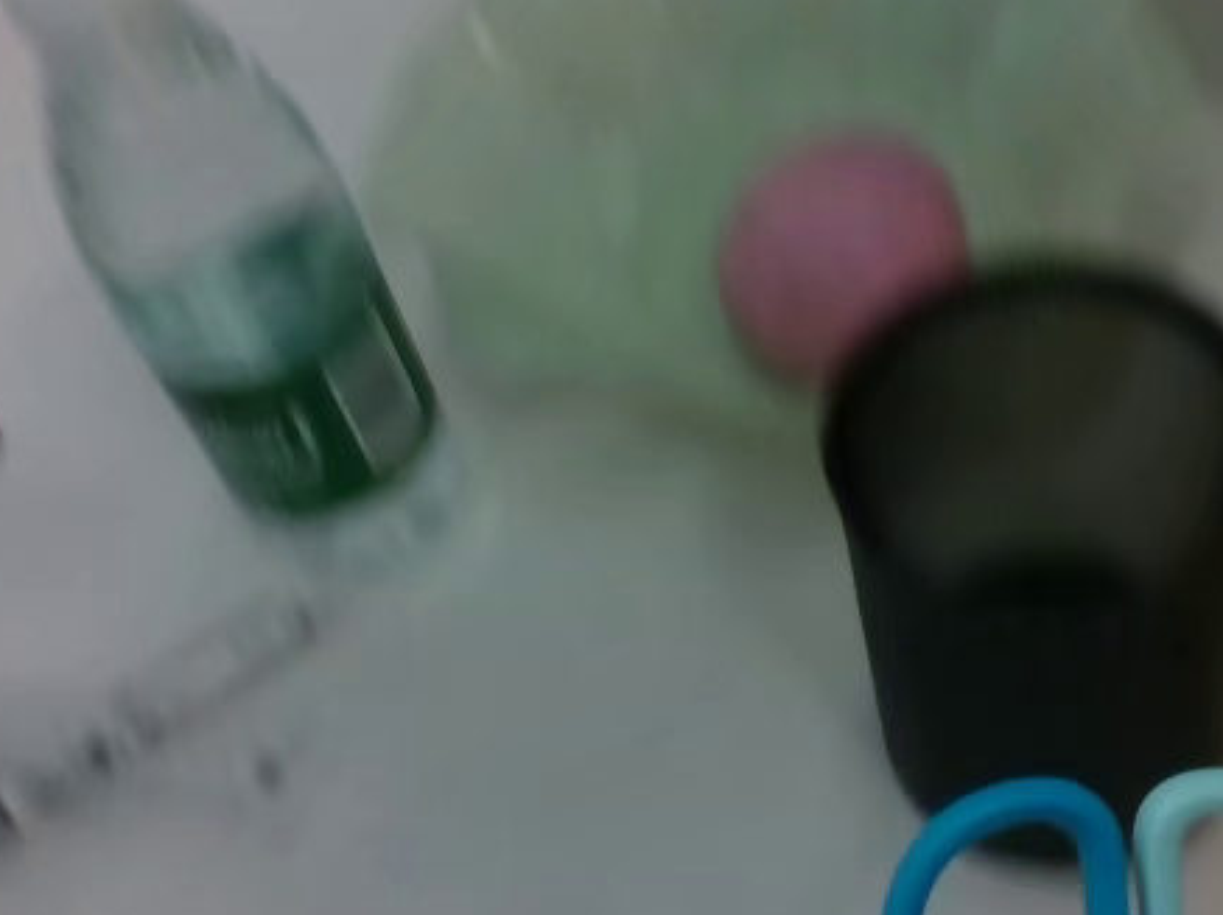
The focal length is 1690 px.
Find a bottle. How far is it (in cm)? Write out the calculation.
Location: (247, 230)
Edges: (85, 253), (306, 121)
Apparent span = sqrt((306 - 85)**2 + (253 - 121)**2) = 257 px
Actual span ~ 5.5 cm
Depth = focal length * actual span / apparent span = 1690 * 5.5 / 257 = 36.2 cm
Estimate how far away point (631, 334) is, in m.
0.416
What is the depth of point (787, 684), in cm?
41.0
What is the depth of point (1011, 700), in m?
0.321
